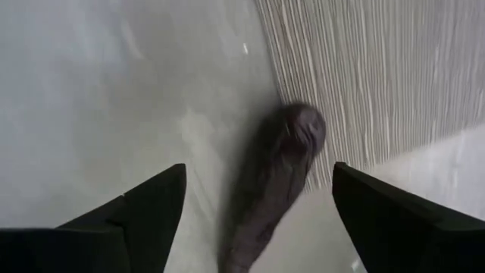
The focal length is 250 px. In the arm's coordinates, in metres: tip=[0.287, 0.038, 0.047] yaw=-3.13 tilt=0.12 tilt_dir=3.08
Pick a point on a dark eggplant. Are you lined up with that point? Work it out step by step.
Dark eggplant: pixel (276, 178)
Spot straight below the gripper: (247, 135)
Offset right in the picture ~ 0.014 m
Offset up in the picture ~ -0.017 m
Picture right, in the arm's axes = (cos(yaw), sin(yaw)) = (cos(-3.13), sin(-3.13)) = (-1.000, -0.012)
Picture up, in the arm's axes = (-sin(yaw), cos(yaw)) = (0.012, -1.000)
Move = offset right * picture right + offset up * picture up = 0.014 * (-1.000, -0.012) + (-0.017) * (0.012, -1.000) = (-0.014, 0.017) m
Target = tip + move = (0.287, 0.038) + (-0.014, 0.017) = (0.273, 0.055) m
Distance to move = sqrt((-0.014)**2 + 0.017**2) = 0.022 m
Lined up (within 0.02 m)? 0.022 >= 0.02, so no
